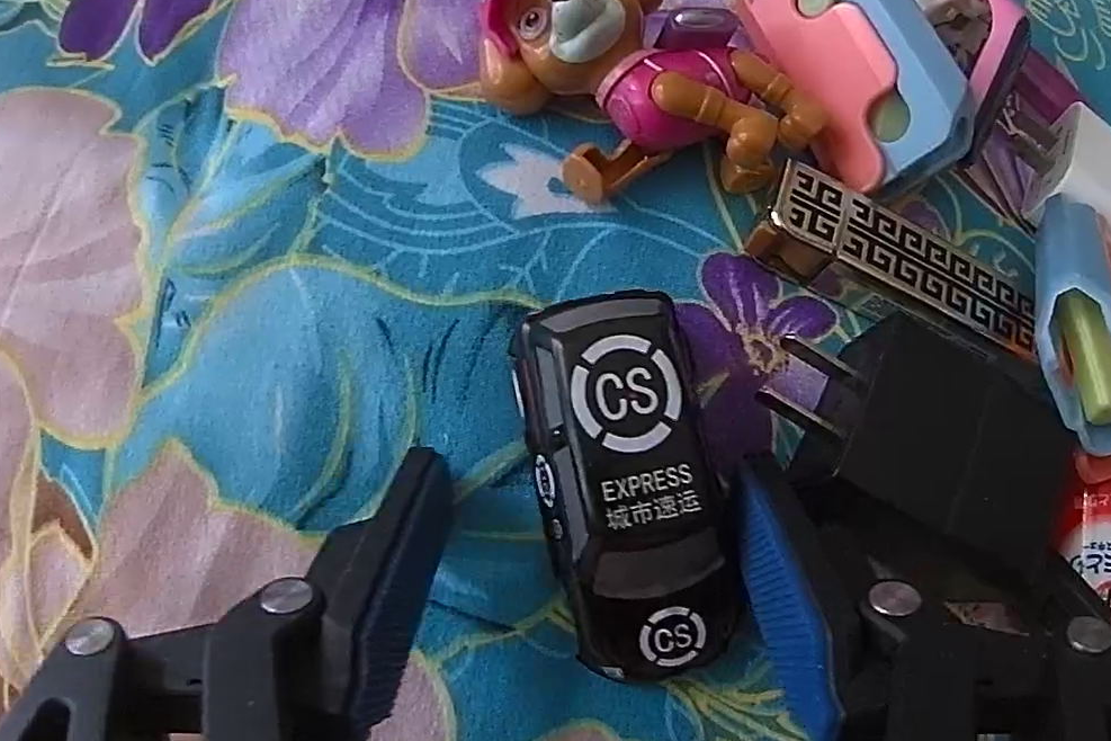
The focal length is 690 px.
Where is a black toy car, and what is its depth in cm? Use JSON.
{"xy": [627, 481], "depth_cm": 10.8}
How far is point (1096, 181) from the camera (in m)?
0.151
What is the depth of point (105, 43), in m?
0.155
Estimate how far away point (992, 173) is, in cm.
17.8
